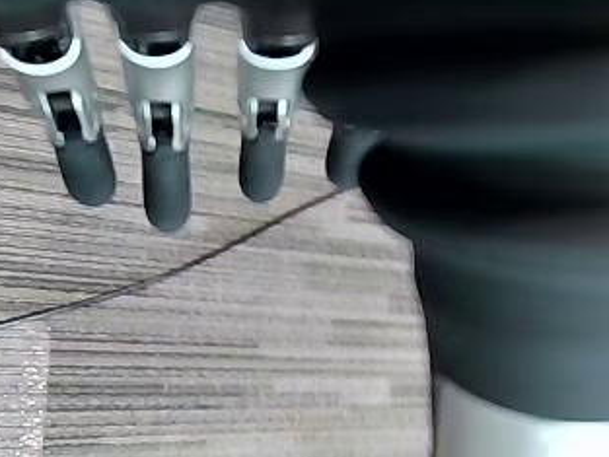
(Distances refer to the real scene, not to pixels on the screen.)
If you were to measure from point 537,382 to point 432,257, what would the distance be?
21 mm

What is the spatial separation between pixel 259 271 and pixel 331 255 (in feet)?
0.324

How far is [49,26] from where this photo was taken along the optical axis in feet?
0.339

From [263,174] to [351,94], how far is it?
0.121 meters

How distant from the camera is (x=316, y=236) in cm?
71.6

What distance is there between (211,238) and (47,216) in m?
0.174

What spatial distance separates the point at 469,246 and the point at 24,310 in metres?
0.560

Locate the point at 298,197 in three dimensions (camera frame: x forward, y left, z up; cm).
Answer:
(71.3, 0.9, 3.5)

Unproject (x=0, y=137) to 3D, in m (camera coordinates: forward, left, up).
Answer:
(0.568, 0.299, 0.091)

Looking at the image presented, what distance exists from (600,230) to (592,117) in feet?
0.041

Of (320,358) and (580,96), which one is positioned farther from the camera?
(320,358)

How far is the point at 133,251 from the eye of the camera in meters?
0.606

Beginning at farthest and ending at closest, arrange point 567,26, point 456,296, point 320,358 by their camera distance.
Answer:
point 320,358
point 456,296
point 567,26

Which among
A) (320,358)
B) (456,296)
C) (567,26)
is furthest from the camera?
(320,358)

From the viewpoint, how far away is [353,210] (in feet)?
2.462

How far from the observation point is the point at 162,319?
0.605 meters

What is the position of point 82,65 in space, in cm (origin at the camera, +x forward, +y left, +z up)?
(13.0, 4.9, 3.5)

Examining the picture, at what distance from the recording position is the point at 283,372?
0.661m

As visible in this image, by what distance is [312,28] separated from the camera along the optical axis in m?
0.071

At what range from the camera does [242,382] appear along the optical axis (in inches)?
24.97

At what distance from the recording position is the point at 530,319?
0.242ft
